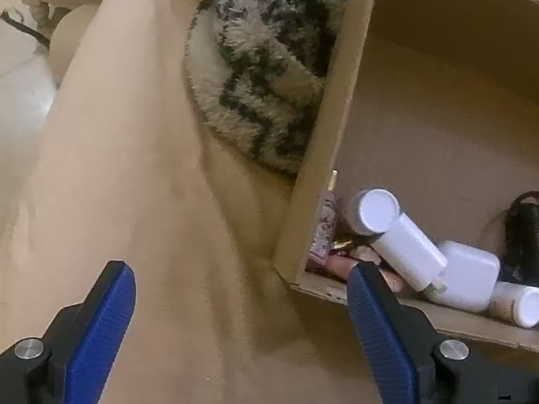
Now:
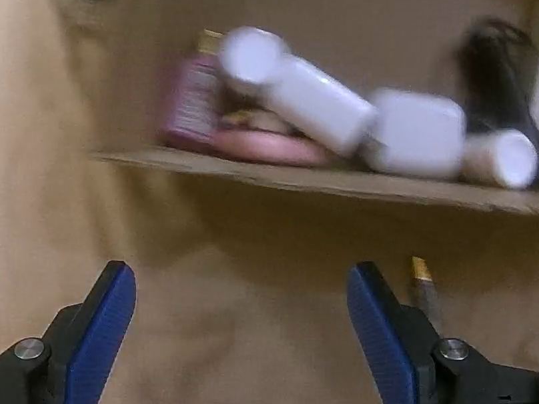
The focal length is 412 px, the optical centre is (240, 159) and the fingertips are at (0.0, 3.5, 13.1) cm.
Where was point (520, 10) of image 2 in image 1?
out of view
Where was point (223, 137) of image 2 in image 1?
[333, 261]
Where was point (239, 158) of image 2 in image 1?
[341, 279]
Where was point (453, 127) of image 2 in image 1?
[491, 275]
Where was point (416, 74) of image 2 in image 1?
[472, 228]
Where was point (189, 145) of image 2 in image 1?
[308, 262]
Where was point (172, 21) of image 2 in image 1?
[317, 164]
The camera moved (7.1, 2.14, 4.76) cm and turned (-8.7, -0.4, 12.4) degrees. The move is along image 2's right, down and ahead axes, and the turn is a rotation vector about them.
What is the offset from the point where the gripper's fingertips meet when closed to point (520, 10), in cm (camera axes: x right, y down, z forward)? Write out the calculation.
Same point in image 1: out of view, so can't triangulate
Depth by eye: about 20.6 cm
Right of the camera: about 17.9 cm
Down from the camera: about -9.5 cm
From the fingertips = (right, down, depth) - fingertips = (17.9, -9.5, 20.6) - (0.0, 3.5, 13.1) = (17.9, -13.0, 7.5) cm
Is that point where the fingertips would close? no
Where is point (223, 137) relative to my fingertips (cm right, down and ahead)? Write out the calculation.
Same point in image 1: (333, 261)
Lens distortion: small
Corrected for the turn = (333, 261) rotated by (8.7, 0.4, -12.4) degrees = (347, 175)
Shift in x = 347 - 223 = 124 px
Pixels from centre = 347 - 240 = 107 px
Depth = (focal length * move right - pixels from centre * move ahead) / shift = (412 * 7.1 - 107 * 4.76) / 124 = (2925.2 - 509.32) / 124 = 2415.88 / 124 = 19.5 cm
Right of the camera = (x - centre x) * depth / focal length = (223 - 240) * 19.5 / 412 = -0.8 cm
Down from the camera = (y - centre y) * depth / focal length = (137 - 159) * 19.5 / 412 = -1.0 cm
From the fingertips = (right, down, depth) - fingertips = (-0.8, -1.0, 19.5) - (0.0, 3.5, 13.1) = (-0.8, -4.5, 6.4) cm
Is that point where the fingertips would close? no
